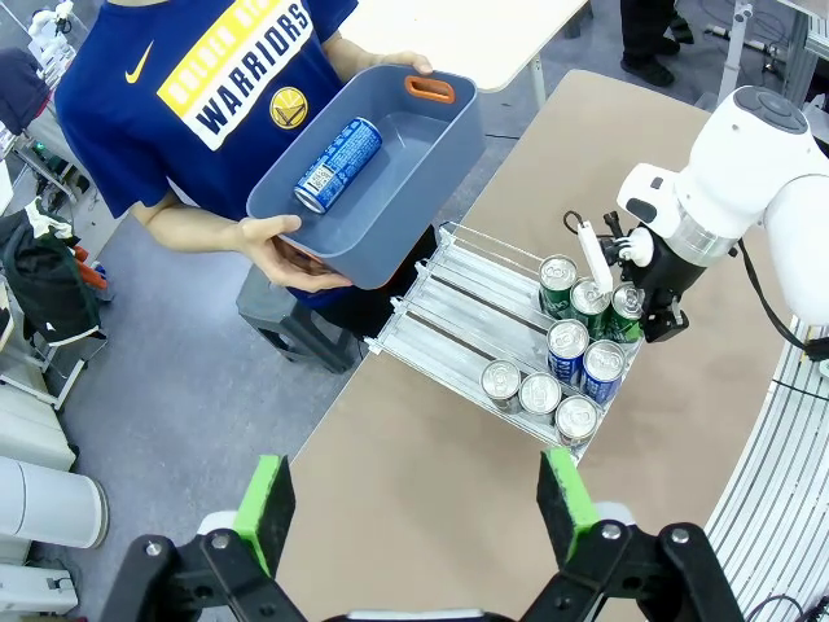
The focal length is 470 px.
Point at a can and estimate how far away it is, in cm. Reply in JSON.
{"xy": [334, 169], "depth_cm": 56.5}
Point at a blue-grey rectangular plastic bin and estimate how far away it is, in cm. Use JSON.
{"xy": [428, 117], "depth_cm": 61.6}
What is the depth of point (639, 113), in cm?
80.4
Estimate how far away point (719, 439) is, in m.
0.557
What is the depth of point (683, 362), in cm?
61.7
